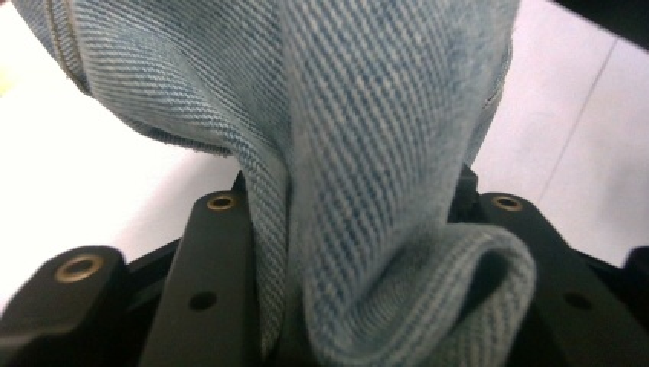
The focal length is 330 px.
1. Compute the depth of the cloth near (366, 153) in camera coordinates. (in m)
0.058 m
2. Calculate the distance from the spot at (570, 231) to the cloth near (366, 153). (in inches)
11.4 in
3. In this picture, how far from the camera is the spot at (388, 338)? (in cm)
6.1 cm
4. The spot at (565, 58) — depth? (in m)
0.327 m
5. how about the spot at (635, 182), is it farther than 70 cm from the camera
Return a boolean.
False
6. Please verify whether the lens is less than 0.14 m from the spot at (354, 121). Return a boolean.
True
